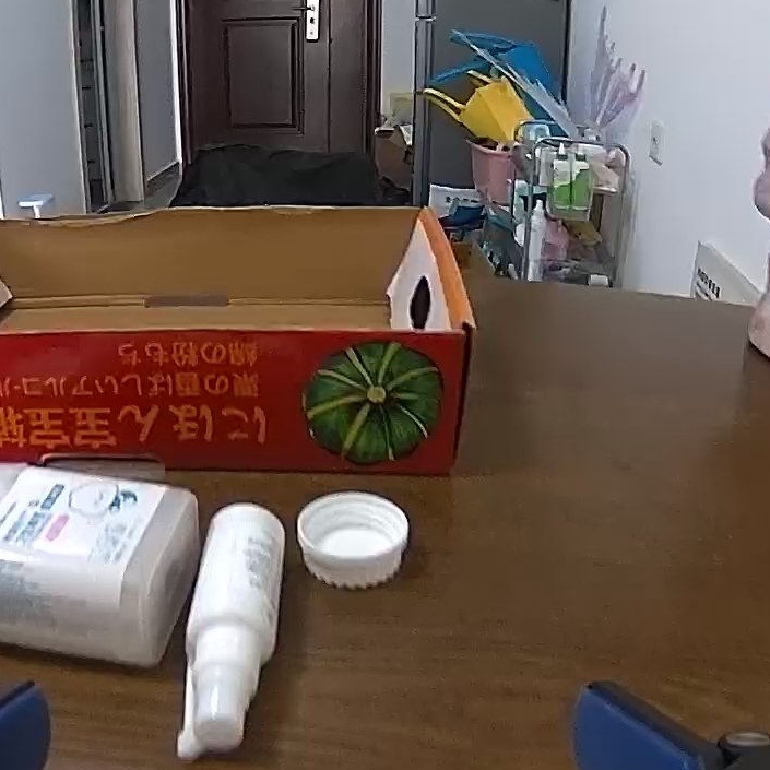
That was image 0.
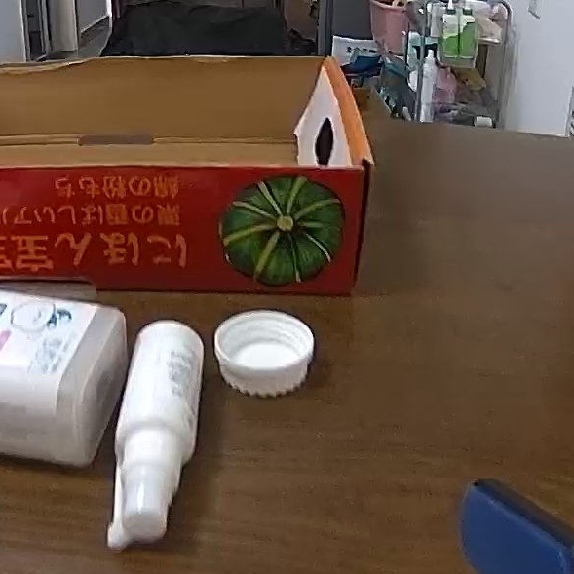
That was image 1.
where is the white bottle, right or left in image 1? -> Left
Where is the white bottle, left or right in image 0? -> Left
